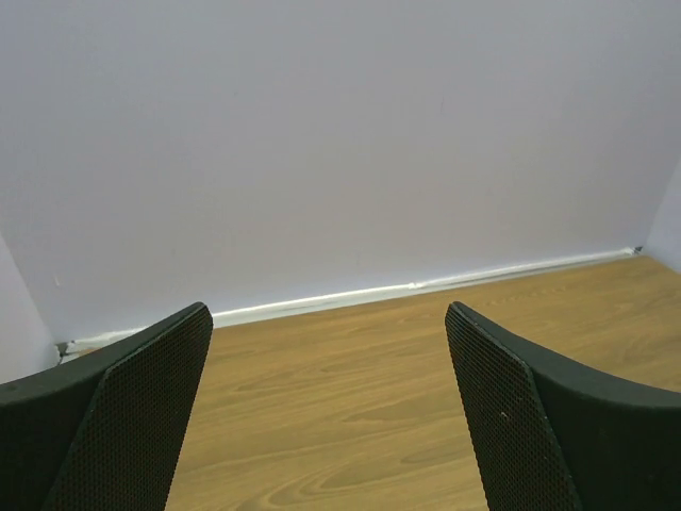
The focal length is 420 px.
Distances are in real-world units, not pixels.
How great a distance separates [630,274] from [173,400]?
935 mm

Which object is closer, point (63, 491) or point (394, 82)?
point (63, 491)

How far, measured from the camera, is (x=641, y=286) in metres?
0.781

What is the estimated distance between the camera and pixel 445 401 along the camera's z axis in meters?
0.548

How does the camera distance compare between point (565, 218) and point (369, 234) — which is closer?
point (369, 234)

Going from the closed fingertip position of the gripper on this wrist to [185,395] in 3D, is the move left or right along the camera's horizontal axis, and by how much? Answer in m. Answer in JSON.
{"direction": "left", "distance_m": 0.042}

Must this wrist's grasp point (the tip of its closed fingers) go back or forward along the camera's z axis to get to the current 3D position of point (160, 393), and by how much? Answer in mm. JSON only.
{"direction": "back", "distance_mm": 40}

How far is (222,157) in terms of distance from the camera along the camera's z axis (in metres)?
0.598

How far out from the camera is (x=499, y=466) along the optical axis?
101 mm

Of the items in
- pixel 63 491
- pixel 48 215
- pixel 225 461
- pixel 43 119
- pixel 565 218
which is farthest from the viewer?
pixel 565 218

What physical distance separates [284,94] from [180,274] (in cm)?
32.4

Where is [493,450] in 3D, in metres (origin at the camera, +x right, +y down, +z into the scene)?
(0.038, 0.048, 0.105)

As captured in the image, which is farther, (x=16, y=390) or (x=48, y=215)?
(x=48, y=215)

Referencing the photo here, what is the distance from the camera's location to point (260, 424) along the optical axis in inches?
20.45

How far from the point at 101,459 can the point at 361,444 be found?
0.452 metres

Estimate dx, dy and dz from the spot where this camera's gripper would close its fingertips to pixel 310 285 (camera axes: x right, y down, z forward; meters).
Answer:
(-0.054, 0.027, 0.596)

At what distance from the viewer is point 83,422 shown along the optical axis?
0.078m

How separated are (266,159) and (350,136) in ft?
0.431

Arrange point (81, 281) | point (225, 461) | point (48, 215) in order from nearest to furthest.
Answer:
point (225, 461) < point (48, 215) < point (81, 281)

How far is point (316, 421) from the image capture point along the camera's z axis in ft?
1.719

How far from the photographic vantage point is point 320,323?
0.692 meters

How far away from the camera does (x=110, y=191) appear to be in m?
0.580

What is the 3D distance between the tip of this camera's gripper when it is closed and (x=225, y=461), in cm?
41.0

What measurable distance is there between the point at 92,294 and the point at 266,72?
16.93 inches

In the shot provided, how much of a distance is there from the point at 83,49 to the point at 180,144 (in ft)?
0.489

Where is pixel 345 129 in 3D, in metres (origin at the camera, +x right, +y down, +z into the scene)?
(0.002, -0.199, 0.625)

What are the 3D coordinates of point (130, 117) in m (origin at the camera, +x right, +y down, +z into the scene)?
(-0.280, -0.189, 0.542)
